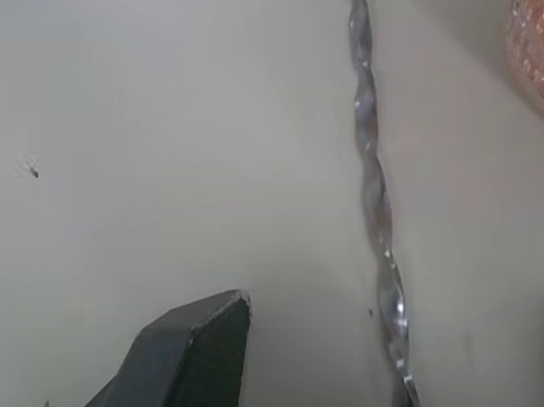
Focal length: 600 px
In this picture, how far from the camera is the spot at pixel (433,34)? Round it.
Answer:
About 13 centimetres from the camera.
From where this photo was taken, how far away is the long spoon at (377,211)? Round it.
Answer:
Somewhere near 11 centimetres.
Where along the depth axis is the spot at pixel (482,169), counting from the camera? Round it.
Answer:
It's 11 centimetres away.
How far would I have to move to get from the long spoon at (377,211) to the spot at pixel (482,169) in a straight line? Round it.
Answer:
About 2 centimetres.
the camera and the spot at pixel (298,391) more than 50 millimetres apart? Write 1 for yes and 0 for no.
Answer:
1
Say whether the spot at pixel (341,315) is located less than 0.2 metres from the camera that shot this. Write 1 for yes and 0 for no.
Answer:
1
